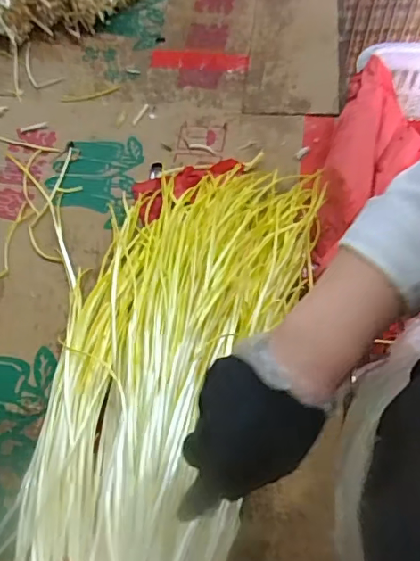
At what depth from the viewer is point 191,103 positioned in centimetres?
88.0

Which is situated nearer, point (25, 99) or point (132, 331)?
point (132, 331)

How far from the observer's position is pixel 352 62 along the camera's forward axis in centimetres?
209.0

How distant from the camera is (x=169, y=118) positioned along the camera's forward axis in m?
0.85

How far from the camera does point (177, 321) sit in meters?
0.56

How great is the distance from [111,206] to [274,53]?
448 mm

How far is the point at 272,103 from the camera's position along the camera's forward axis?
0.88m

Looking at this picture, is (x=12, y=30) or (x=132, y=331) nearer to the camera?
(x=132, y=331)

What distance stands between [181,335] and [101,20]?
2.452 feet

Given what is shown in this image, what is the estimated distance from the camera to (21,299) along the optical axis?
0.67m

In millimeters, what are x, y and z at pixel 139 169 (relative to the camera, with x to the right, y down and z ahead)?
(-114, -180, 819)

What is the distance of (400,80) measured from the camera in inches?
33.72

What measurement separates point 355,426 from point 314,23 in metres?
0.79

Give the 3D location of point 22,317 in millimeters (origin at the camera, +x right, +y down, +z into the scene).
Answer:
(-243, 48, 660)

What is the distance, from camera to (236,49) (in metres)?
0.96

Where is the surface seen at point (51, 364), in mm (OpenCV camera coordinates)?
(-194, 101, 623)

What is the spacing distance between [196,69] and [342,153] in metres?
0.39

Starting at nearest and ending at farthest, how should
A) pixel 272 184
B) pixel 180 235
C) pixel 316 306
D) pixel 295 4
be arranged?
pixel 316 306 < pixel 180 235 < pixel 272 184 < pixel 295 4

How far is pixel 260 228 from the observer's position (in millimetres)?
675

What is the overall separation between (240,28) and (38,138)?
0.45m

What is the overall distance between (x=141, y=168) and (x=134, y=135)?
0.06m

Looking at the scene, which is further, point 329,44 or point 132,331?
point 329,44

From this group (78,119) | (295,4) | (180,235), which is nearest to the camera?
(180,235)
